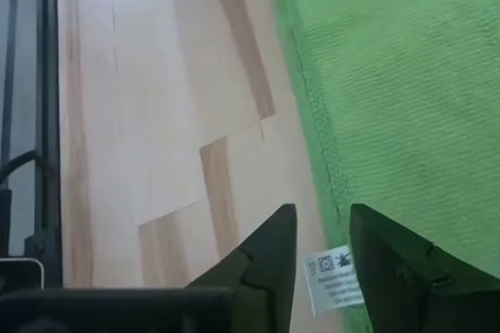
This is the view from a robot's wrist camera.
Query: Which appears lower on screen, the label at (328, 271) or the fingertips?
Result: the label at (328, 271)
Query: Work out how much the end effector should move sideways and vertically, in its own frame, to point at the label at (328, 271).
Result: right by 0.2 in; down by 1.3 in
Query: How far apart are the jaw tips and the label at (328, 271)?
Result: 1.4 in
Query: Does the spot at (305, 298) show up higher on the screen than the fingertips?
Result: no
